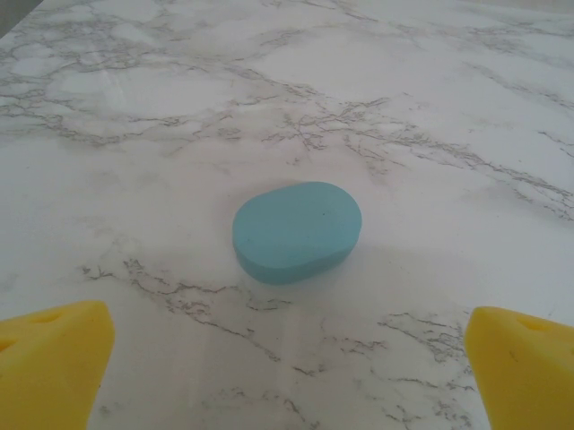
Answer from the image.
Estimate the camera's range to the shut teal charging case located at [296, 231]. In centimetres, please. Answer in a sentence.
I'd estimate 15.4 cm.
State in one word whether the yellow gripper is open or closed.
Open
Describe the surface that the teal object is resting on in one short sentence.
It is resting on a white marble-patterned surface with grey veins.
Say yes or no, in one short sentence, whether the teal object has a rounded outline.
Yes, the teal object has a rounded outline.
